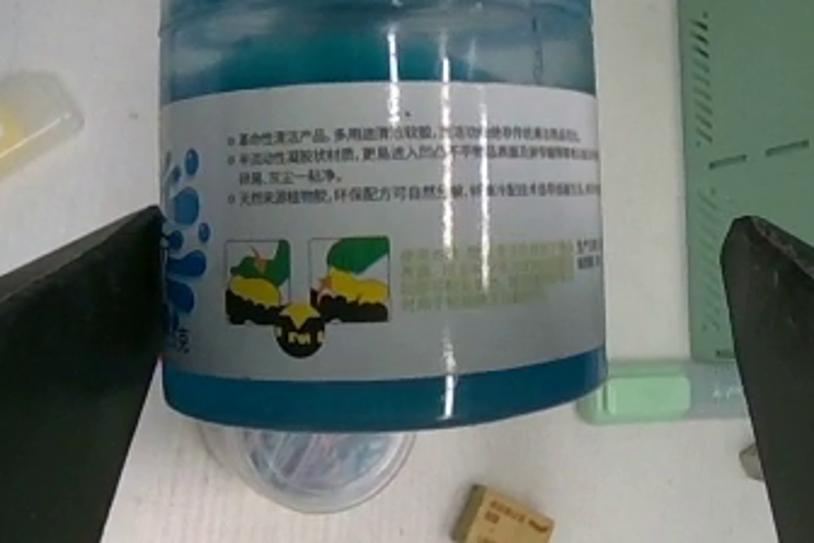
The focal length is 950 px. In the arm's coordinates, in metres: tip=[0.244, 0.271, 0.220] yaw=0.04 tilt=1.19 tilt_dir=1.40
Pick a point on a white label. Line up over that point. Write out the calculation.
White label: at (371, 229)
Spot straight below the gripper: (447, 238)
Gap right in the picture ≈ -0.023 m
Gap up in the picture ≈ -0.004 m
Picture right, in the arm's axes = (cos(yaw), sin(yaw)) = (cos(0.04), sin(0.04)) = (0.999, 0.040)
Picture up, in the arm's axes = (-sin(yaw), cos(yaw)) = (-0.040, 0.999)
Move = gap right · picture right + gap up · picture up = -0.023 · (0.999, 0.040) + (-0.004) · (-0.040, 0.999) = (-0.023, -0.005) m
Target = tip + move = (0.244, 0.271) + (-0.023, -0.005) = (0.221, 0.266) m
Length of the move = √((-0.023)² + (-0.005)²) = 0.024 m
Already lined up (within 0.02 m)? 0.024 ≥ 0.02, so no
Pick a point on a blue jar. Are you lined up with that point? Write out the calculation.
Blue jar: at (381, 149)
Spot straight below the gripper: (447, 238)
Gap right in the picture ≈ -0.024 m
Gap up in the picture ≈ 0.005 m
Picture right, in the arm's axes = (cos(yaw), sin(yaw)) = (cos(0.04), sin(0.04)) = (0.999, 0.040)
Picture up, in the arm's axes = (-sin(yaw), cos(yaw)) = (-0.040, 0.999)
Move = gap right · picture right + gap up · picture up = -0.024 · (0.999, 0.040) + 0.005 · (-0.040, 0.999) = (-0.024, 0.004) m
Target = tip + move = (0.244, 0.271) + (-0.024, 0.004) = (0.220, 0.275) m
Length of the move = √((-0.024)² + 0.004²) = 0.024 m
Lined up (within 0.02 m)? 0.024 ≥ 0.02, so no
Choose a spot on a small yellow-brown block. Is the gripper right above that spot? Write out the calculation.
Small yellow-brown block: at (500, 529)
Spot straight below the gripper: (447, 238)
Gap right in the picture ≈ 0.115 m
Gap up in the picture ≈ -0.075 m
Picture right, in the arm's axes = (cos(yaw), sin(yaw)) = (cos(0.04), sin(0.04)) = (0.999, 0.040)
Picture up, in the arm's axes = (-sin(yaw), cos(yaw)) = (-0.040, 0.999)
Move = gap right · picture right + gap up · picture up = 0.115 · (0.999, 0.040) + (-0.075) · (-0.040, 0.999) = (0.118, -0.070) m
Target = tip + move = (0.244, 0.271) + (0.118, -0.070) = (0.362, 0.201) m
Length of the move = √(0.118² + (-0.070)²) = 0.137 m
Lined up (within 0.02 m)? 0.137 ≥ 0.02, so no
